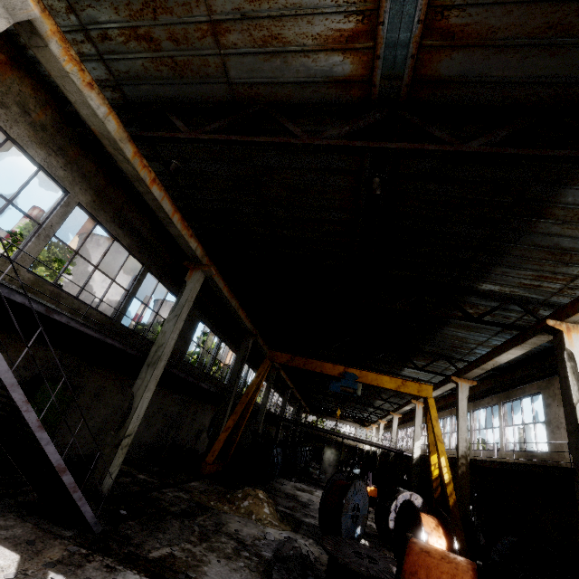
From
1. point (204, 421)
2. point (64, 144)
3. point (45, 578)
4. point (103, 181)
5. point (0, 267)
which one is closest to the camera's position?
point (45, 578)

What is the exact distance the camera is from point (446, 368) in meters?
20.1

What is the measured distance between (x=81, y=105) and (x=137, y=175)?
1.83m

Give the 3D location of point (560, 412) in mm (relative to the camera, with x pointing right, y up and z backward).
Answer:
(11436, -5212, -12219)

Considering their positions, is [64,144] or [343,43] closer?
[343,43]

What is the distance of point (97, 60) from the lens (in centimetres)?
701

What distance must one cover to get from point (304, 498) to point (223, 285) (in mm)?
12577

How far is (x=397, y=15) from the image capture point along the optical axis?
5.07m

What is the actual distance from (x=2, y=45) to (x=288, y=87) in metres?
6.87

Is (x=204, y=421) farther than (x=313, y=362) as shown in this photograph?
Yes

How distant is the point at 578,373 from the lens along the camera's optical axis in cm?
792

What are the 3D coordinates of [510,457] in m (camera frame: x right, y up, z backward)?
(11.53, -8.75, -15.09)

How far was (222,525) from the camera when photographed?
8.72m

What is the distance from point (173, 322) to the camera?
405 inches

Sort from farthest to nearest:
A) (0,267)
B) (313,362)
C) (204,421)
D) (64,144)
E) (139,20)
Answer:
(204,421) > (313,362) > (64,144) > (0,267) > (139,20)

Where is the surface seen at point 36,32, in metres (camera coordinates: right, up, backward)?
(-4.37, 4.45, -5.00)

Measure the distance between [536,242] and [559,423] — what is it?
8889mm

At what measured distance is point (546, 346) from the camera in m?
13.6

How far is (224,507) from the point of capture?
34.0ft

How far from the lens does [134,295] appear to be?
12180mm

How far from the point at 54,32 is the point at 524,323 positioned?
56.3 ft

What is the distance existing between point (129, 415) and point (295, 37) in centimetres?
1070

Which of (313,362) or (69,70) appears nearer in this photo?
(69,70)
